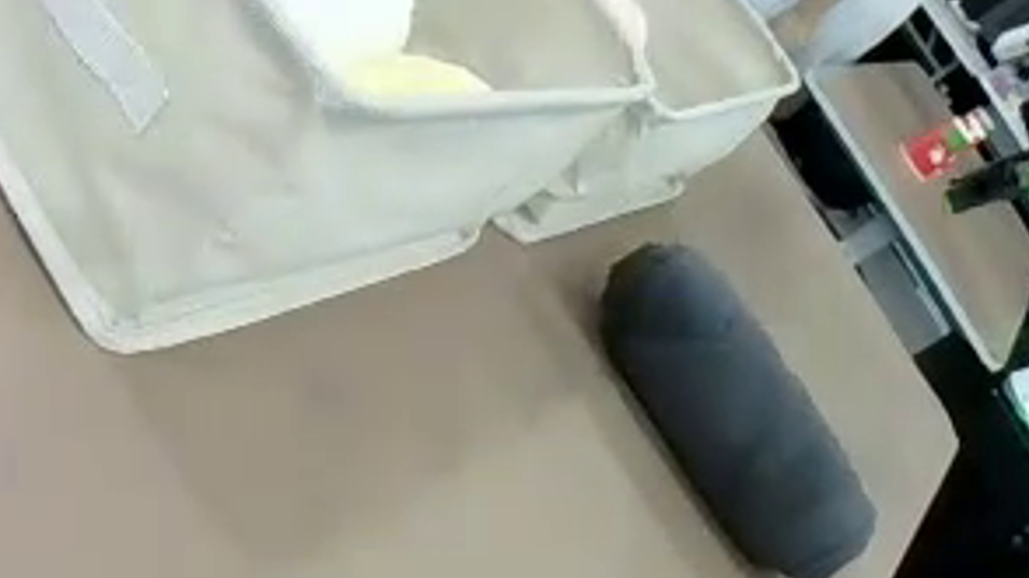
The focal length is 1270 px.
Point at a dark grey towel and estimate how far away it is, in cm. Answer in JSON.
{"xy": [761, 457], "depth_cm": 67.8}
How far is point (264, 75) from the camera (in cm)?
37.6
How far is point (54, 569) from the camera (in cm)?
36.6
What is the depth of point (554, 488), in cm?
60.6
